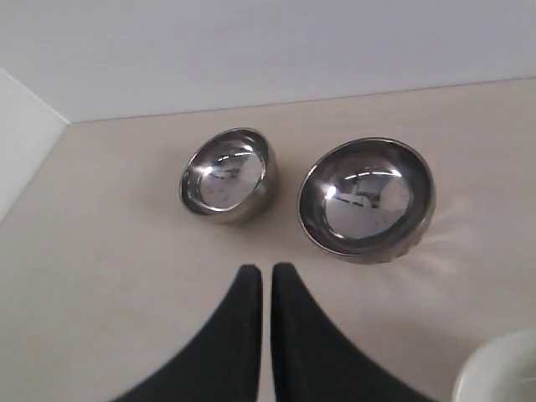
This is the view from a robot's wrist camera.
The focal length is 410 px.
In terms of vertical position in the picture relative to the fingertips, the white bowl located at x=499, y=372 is further down.
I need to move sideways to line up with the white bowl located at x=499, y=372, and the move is 183 mm right.
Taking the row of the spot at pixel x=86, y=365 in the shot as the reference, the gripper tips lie above it.
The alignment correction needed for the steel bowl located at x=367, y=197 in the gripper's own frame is 114 mm right and 100 mm down.
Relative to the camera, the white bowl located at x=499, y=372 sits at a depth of 323 mm.
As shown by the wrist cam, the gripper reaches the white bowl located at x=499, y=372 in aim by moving down.
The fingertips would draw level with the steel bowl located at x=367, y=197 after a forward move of 316 mm.
